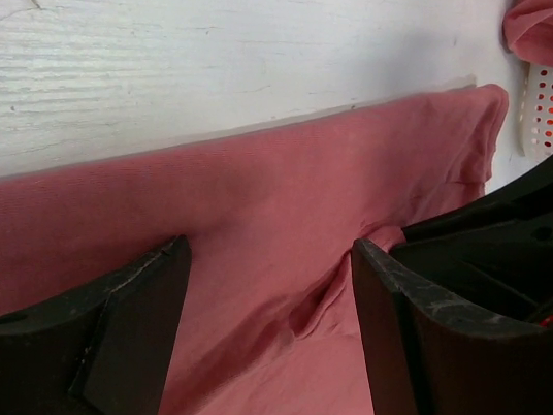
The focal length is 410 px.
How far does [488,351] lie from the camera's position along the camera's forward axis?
0.162ft

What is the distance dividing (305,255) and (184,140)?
86 millimetres

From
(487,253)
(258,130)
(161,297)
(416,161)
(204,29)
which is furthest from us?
(416,161)

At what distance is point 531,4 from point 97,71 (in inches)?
13.37

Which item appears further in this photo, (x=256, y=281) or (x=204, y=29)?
(x=256, y=281)

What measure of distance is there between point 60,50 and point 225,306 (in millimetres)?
111

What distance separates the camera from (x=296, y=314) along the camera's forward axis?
202mm

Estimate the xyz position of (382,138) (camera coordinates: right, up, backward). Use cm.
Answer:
(5.8, 3.8, -22.1)

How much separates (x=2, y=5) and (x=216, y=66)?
6.6cm

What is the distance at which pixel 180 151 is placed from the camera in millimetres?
143

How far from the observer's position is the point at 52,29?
110mm

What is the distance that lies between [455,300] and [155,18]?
120 mm

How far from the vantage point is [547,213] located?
19.0cm

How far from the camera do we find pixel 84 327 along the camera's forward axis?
7.6 centimetres

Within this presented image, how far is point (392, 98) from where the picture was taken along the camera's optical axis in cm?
23.5

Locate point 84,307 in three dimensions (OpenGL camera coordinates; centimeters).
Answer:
(-3.9, -2.0, -8.3)

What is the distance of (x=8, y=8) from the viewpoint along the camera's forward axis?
0.103 meters

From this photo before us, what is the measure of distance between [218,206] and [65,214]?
0.055 meters

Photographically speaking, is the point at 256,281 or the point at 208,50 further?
the point at 256,281

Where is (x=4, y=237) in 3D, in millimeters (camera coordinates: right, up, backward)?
(-74, -8, -111)

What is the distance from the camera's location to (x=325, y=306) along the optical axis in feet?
0.679

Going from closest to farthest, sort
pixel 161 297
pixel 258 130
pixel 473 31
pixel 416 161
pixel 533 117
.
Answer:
pixel 161 297 → pixel 258 130 → pixel 416 161 → pixel 473 31 → pixel 533 117

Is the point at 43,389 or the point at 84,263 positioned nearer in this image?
the point at 43,389
